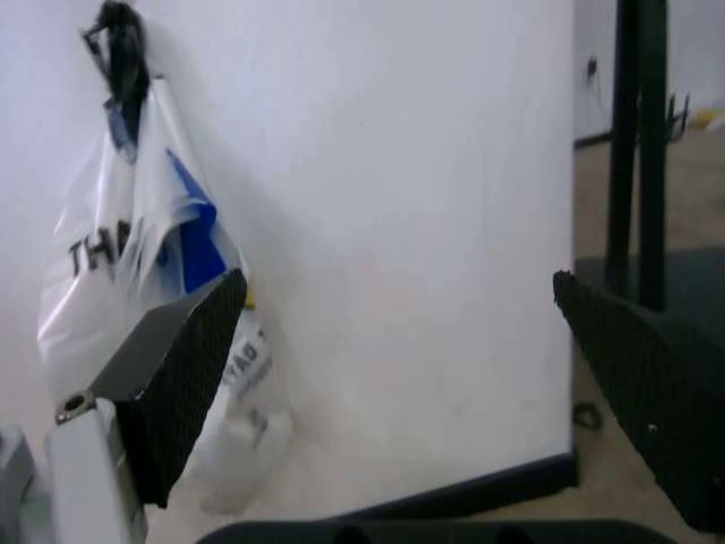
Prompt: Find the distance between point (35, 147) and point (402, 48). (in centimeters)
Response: 43.8

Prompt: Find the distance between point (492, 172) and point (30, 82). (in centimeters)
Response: 54.7

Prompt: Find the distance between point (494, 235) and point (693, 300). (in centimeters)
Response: 65.4

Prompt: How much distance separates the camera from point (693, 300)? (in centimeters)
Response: 80.4

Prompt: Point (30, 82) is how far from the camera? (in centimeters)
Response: 40.9

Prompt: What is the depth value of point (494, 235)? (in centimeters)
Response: 48.6

